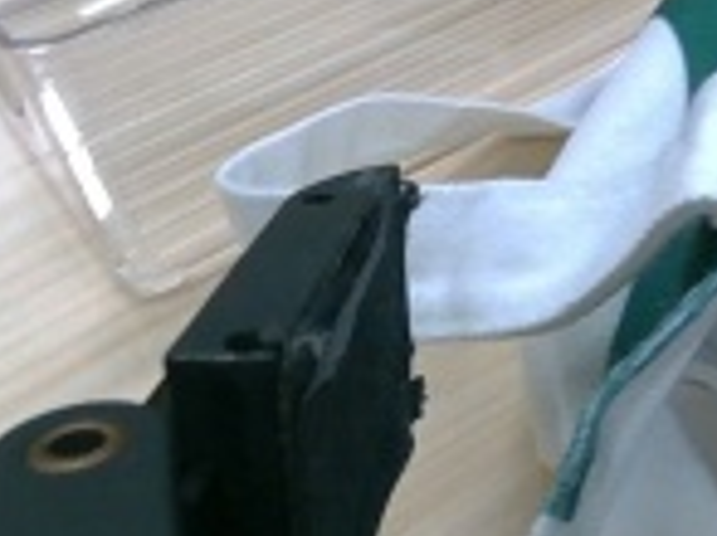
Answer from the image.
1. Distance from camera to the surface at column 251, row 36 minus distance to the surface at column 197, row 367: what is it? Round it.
Roughly 27 centimeters.
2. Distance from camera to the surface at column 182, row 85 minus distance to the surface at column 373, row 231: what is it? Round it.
Roughly 23 centimeters.
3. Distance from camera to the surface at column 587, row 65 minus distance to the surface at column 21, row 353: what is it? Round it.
Roughly 5 centimeters.
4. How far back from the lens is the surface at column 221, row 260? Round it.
Around 28 centimeters.
